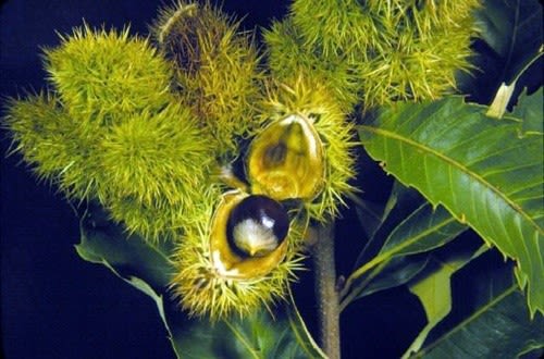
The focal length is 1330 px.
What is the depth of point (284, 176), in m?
0.321
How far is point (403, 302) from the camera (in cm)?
36.1
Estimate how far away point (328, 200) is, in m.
0.321
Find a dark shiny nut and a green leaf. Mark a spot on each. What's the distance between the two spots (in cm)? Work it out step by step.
Dark shiny nut: pixel (257, 226), depth ~ 31.5 cm
Green leaf: pixel (402, 245), depth ~ 34.2 cm
Difference in the image plane ~ 3.7 cm
Depth difference = 34.2 - 31.5 = 2.7 cm
Distance = sqrt(difference in the image plane**2 + depth difference**2) = sqrt(3.7**2 + 2.7**2) = 4.6 cm
